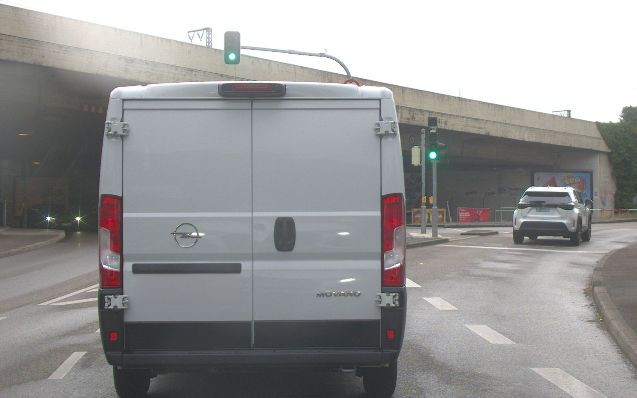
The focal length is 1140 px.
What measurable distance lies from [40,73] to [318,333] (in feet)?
112

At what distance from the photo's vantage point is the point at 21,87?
39603 millimetres

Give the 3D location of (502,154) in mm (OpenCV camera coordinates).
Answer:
(10755, -2344, 65828)

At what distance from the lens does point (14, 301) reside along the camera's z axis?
15.4 metres

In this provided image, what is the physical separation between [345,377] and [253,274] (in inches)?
34.8

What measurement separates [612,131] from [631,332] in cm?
6213

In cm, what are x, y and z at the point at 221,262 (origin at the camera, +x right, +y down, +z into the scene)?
(-60, 43, 726)

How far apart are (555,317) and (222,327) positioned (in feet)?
23.8

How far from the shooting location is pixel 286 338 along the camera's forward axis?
7.31 metres

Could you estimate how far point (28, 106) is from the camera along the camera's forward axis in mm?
41606

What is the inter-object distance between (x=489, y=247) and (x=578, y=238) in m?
3.28

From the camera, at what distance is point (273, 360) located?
7288mm

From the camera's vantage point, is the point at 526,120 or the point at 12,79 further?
the point at 526,120

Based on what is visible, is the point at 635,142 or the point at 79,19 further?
the point at 635,142

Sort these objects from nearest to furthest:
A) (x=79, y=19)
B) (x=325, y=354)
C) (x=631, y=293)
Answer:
(x=325, y=354)
(x=631, y=293)
(x=79, y=19)

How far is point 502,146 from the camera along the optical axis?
2590 inches

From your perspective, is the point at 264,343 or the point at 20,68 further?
the point at 20,68

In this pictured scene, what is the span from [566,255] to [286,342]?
62.4 ft

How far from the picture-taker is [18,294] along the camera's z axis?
17.0m

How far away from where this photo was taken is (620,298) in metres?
14.4

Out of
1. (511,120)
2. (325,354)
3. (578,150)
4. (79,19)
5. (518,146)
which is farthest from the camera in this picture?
(578,150)

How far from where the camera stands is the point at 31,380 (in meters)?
9.12

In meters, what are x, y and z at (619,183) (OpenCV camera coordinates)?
(19.43, -0.76, 72.84)
